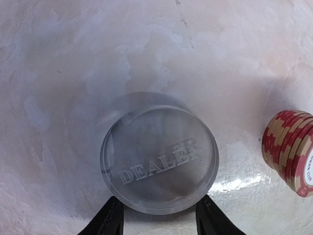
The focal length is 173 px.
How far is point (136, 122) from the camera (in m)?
0.089
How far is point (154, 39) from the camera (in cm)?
8.4
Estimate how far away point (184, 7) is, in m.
0.082
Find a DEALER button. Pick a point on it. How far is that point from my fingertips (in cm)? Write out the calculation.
Where the fingertips would meet: pixel (159, 203), depth ≈ 9.4 cm
DEALER button: pixel (159, 164), depth ≈ 9.1 cm
Forward = object depth − fingertip depth = 9.1 − 9.4 = -0.3 cm
Right of the fingertips ≈ 0.0 cm
Down from the fingertips ≈ -2.6 cm
Total distance = √(forward² + right² + down²) = √((-0.3)² + 0.0² + (-2.6)²) = 2.6 cm
